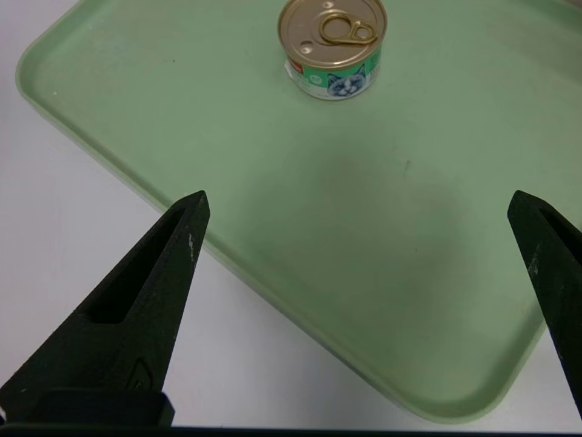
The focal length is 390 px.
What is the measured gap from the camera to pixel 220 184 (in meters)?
0.252

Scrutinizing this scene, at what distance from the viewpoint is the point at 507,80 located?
0.242m

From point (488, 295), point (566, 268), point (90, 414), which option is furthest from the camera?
point (488, 295)

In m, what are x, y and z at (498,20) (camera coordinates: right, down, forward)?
(0.142, -0.135, 0.258)

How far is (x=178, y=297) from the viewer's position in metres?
0.099

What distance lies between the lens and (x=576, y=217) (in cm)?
20.9

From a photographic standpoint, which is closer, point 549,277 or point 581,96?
point 549,277

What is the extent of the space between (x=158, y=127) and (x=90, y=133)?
0.049 meters

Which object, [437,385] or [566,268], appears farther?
[437,385]

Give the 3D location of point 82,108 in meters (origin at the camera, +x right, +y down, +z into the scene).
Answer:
(-0.146, -0.077, 0.289)

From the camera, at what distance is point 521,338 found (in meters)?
0.192

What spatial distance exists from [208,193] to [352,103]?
0.109 metres

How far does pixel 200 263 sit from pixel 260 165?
70 mm

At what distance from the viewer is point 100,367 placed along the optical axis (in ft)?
0.219

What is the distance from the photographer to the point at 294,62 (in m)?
0.234

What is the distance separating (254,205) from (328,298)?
7.2 cm

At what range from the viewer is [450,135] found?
236 mm

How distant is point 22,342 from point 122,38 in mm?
218

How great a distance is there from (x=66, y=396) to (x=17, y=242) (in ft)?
0.816

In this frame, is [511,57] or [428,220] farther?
[511,57]

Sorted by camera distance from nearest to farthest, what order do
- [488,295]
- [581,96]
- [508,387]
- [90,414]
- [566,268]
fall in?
[90,414] < [566,268] < [508,387] < [488,295] < [581,96]

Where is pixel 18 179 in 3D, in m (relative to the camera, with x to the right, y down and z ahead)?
(-0.183, -0.026, 0.280)

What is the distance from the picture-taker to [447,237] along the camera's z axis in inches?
8.56
